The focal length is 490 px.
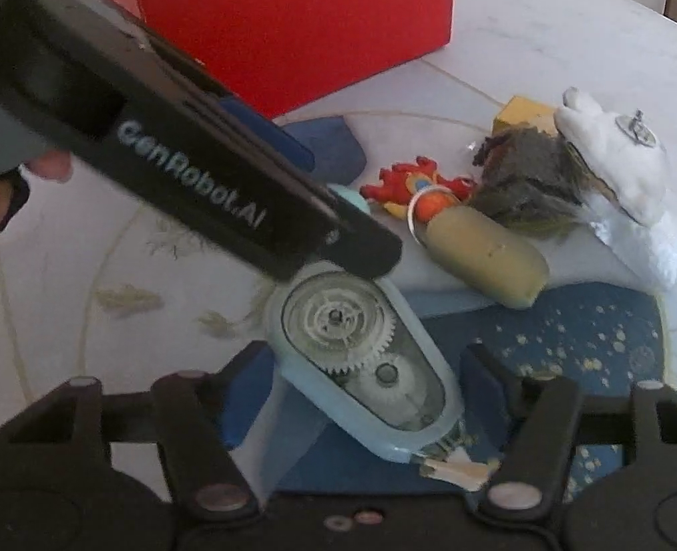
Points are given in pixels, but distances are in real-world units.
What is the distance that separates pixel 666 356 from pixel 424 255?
0.113m

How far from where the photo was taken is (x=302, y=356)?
145 mm

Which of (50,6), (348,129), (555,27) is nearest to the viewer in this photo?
(50,6)

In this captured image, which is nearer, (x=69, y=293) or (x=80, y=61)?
(x=80, y=61)

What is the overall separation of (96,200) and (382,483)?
0.205 meters

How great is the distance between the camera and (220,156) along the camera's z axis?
3.75 inches

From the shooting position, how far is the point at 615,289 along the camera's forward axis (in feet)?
0.630

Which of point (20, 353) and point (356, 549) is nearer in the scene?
point (356, 549)

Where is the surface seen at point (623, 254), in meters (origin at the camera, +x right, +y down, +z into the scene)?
(0.124, -0.007, 0.192)

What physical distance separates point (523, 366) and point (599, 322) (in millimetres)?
41

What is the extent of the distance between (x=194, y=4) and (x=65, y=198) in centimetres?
13.0

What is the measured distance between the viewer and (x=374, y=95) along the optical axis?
11.44 inches

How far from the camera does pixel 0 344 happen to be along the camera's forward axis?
0.631 ft

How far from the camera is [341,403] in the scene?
14.3 centimetres

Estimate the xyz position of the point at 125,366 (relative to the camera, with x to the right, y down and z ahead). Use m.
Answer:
(-0.085, 0.037, 0.185)

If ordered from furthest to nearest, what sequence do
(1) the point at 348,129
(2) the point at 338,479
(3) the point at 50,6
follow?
(1) the point at 348,129 > (2) the point at 338,479 > (3) the point at 50,6

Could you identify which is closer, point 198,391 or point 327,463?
point 198,391

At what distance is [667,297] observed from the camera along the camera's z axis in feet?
0.612

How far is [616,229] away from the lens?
0.187 metres

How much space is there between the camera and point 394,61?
30.8 centimetres

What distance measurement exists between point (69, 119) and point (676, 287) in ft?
0.769

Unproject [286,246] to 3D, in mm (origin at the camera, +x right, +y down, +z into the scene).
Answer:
(-12, -6, 112)
